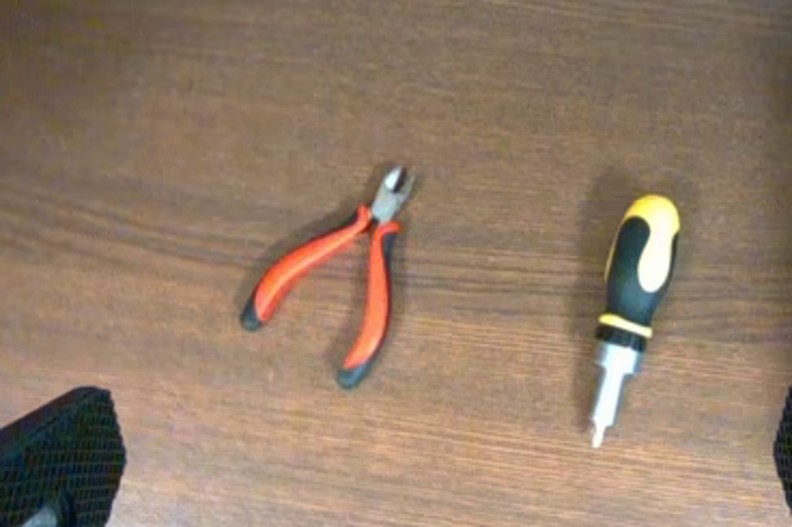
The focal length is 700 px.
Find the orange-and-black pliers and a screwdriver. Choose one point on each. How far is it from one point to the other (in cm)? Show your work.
Orange-and-black pliers: pixel (373, 216), depth ~ 35.2 cm
Screwdriver: pixel (640, 261), depth ~ 32.4 cm
Offset in the image plane ~ 12.8 cm
Depth offset = 35.2 - 32.4 = 2.8 cm
Straight-line distance = sqrt(offset in the image plane**2 + depth offset**2) = sqrt(12.8**2 + 2.8**2) = 13.1 cm
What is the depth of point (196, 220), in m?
0.361
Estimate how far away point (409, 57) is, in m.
0.389
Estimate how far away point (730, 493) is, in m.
0.321
